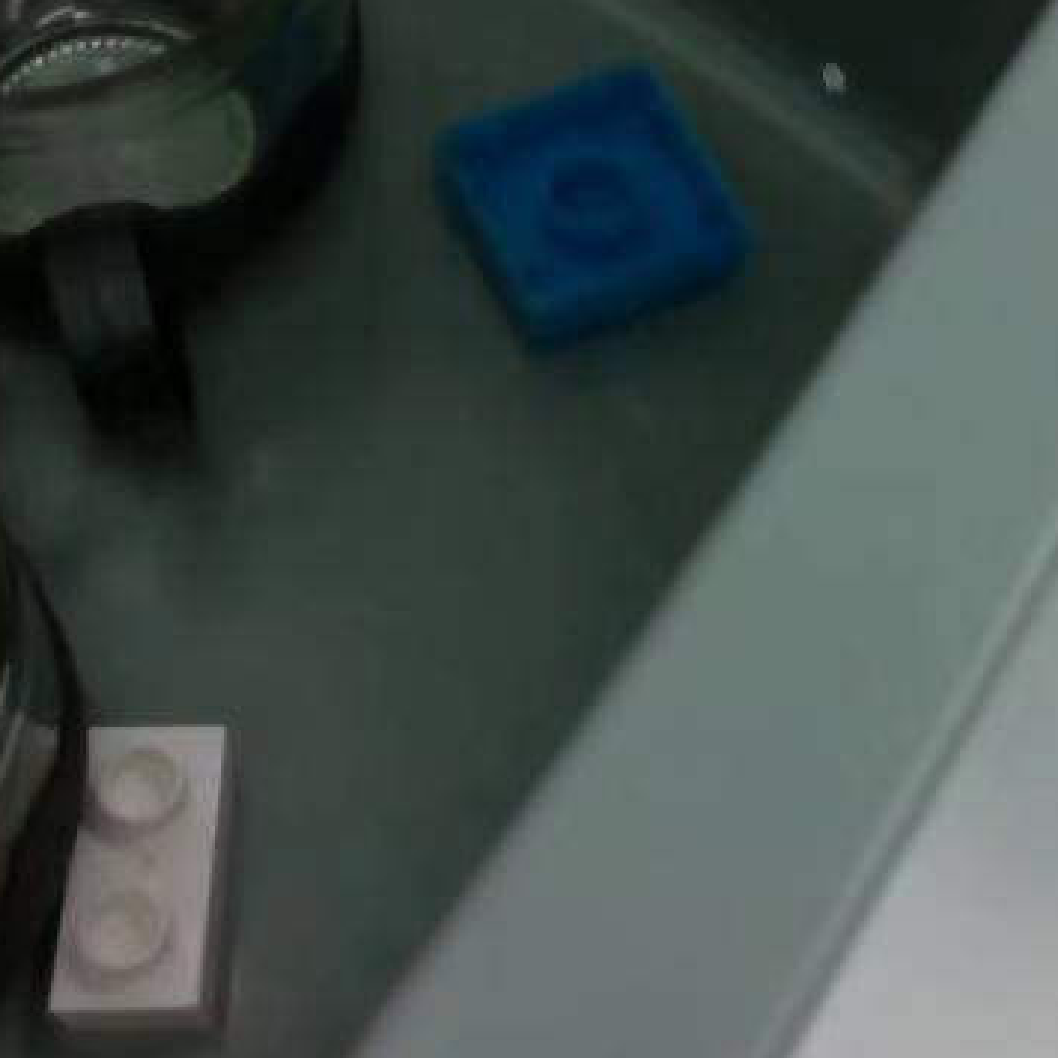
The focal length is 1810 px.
- If this photo were flipped upside down, would the blue square block seen at (600, 213) appear above the white block seen at (135, 952)?
- no
- Dragging the white block seen at (135, 952) to the left in the image: toward the centre or away from the centre?
- away from the centre
- If one sentence says the white block seen at (135, 952) is not left of centre and another says the white block seen at (135, 952) is not right of centre, which sentence is correct, the first or the second?
- the second
